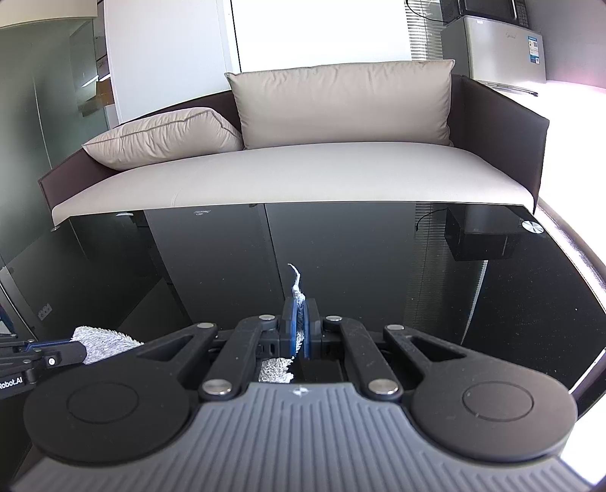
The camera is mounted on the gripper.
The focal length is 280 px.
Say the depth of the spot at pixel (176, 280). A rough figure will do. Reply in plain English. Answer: From where the picture was taken, the spot at pixel (176, 280) is about 354 millimetres away.
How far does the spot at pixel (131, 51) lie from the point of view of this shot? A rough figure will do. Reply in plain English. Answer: The camera's distance to the spot at pixel (131, 51) comes out to 1295 millimetres.
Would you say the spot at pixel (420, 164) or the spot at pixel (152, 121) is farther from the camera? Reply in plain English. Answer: Comparing the spot at pixel (420, 164) with the spot at pixel (152, 121), the object at greater depth is the spot at pixel (152, 121).
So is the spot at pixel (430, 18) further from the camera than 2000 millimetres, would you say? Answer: no
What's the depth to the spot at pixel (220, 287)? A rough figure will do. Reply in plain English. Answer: From where the picture was taken, the spot at pixel (220, 287) is about 331 millimetres away.
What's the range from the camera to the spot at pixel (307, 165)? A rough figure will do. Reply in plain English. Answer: The camera sees the spot at pixel (307, 165) at a depth of 833 millimetres.
